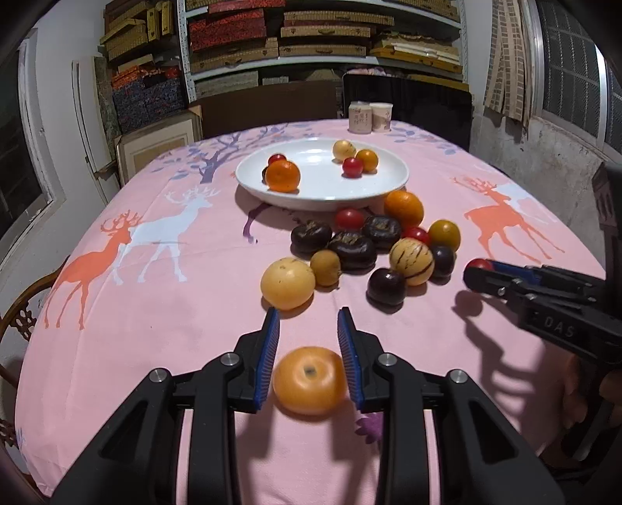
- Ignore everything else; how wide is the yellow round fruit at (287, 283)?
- 1.7 in.
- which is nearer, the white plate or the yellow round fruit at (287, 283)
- The yellow round fruit.
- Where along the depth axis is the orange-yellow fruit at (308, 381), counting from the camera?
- 4.3 in.
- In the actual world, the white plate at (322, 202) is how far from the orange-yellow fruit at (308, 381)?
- 7.3 in.
